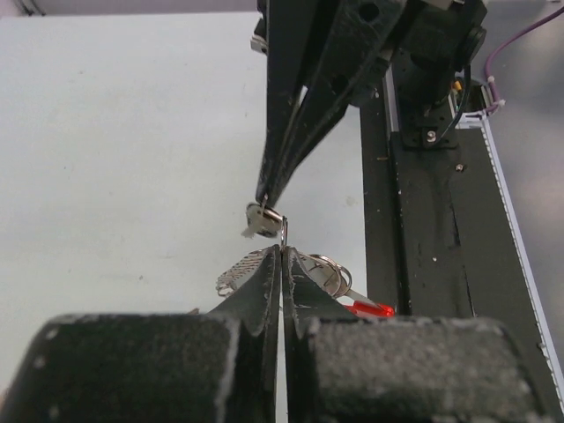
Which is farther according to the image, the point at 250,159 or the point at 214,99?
the point at 214,99

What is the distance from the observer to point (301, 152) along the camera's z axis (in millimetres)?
176

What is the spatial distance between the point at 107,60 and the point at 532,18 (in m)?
0.72

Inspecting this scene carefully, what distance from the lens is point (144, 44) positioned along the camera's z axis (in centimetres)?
60.9

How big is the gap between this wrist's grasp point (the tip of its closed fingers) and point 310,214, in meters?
0.27

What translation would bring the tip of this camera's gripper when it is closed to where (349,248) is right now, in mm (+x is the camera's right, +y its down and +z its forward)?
(74, 20, 238)

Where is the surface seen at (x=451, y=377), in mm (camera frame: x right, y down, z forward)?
(15, 15, 31)

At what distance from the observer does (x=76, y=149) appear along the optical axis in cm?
49.1

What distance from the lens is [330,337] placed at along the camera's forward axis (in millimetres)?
34

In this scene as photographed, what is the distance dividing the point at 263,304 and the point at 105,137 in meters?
0.51

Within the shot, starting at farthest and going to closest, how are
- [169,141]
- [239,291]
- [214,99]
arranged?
[214,99] → [169,141] → [239,291]

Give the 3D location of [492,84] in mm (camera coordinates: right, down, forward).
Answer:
(297, -186, 489)

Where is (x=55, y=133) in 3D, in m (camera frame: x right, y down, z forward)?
(-0.344, -0.121, 0.510)

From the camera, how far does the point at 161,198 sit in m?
0.44

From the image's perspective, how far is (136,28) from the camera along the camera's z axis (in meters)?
0.64

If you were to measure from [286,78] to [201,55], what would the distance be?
49.8cm

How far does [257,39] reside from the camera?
20.8 centimetres

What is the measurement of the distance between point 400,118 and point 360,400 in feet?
1.59

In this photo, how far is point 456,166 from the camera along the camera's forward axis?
1.392 feet

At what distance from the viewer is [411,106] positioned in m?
0.47

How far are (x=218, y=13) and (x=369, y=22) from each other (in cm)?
61.6

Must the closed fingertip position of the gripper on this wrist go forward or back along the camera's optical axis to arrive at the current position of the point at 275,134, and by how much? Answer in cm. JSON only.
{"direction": "forward", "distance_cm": 2.2}

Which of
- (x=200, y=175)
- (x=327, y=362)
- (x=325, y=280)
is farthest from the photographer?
(x=200, y=175)

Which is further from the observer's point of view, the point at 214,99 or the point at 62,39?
the point at 62,39

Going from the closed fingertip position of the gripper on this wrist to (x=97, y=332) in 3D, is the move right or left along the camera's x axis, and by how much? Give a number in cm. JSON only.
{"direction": "left", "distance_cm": 1.7}

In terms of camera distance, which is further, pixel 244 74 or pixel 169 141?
pixel 244 74

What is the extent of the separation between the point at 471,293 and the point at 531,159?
0.21 m
